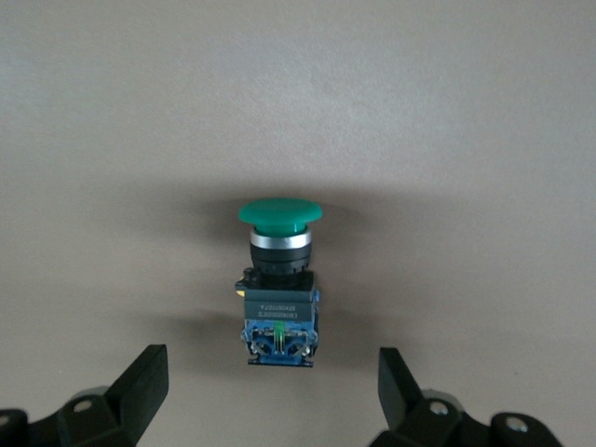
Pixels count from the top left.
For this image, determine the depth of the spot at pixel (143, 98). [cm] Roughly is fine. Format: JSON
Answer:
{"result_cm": 18}
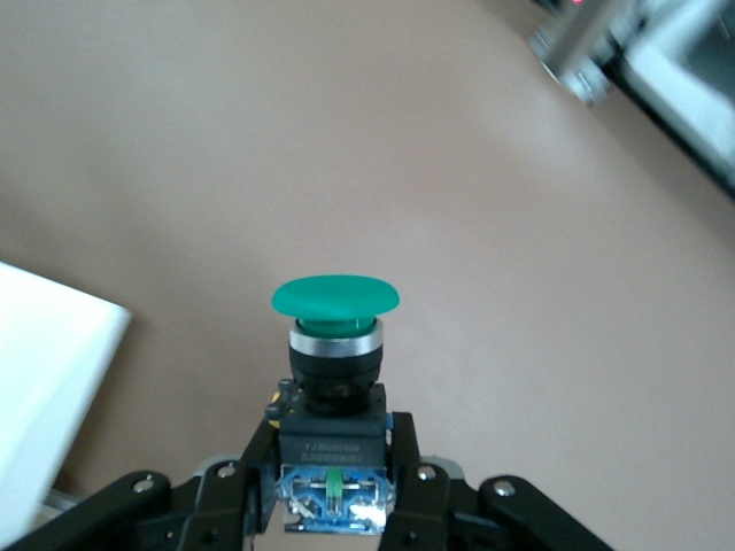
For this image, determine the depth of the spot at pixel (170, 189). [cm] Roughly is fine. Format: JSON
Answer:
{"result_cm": 41}
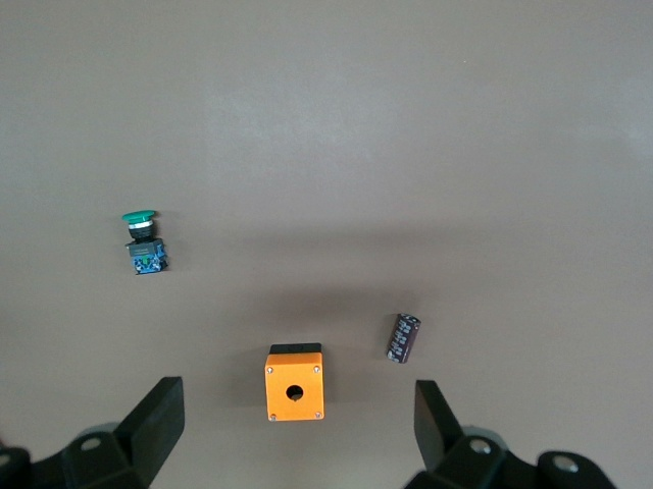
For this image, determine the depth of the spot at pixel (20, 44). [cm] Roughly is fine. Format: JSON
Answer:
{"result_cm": 47}
